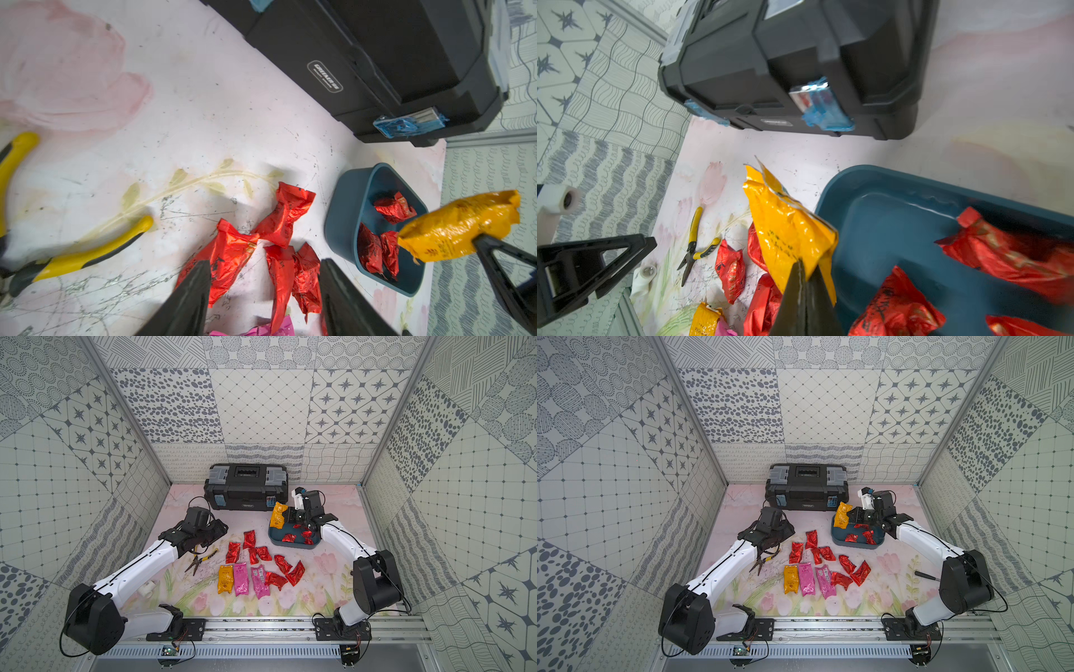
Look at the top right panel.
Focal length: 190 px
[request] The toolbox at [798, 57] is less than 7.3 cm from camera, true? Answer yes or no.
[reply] no
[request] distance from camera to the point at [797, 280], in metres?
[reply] 0.078 m
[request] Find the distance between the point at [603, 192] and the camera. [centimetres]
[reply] 52.6 cm
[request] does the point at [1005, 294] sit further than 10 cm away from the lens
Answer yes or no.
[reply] yes
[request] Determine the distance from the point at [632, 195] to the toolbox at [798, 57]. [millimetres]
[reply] 697 mm
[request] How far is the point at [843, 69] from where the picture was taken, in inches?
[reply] 5.2 in
